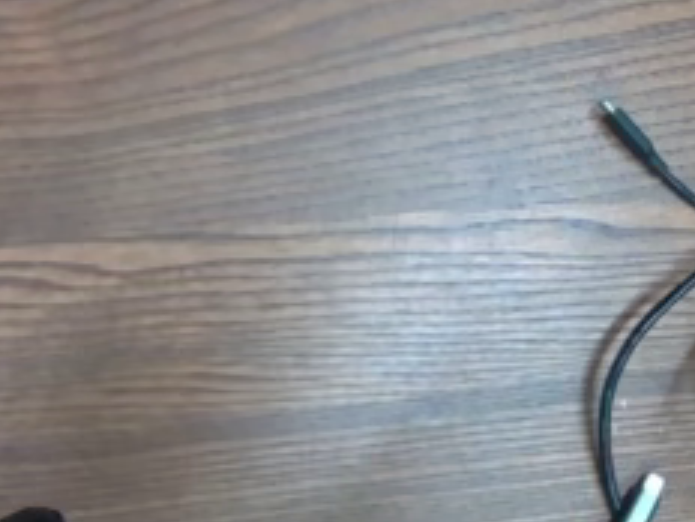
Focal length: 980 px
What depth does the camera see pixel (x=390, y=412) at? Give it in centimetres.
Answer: 39
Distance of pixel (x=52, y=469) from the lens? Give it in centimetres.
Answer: 38
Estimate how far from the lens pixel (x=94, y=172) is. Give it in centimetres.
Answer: 40
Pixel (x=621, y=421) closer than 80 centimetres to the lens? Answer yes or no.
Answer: yes
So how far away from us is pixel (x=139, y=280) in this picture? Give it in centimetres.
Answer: 39
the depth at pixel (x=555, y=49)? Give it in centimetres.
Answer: 41
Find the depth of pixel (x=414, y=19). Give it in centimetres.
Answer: 41
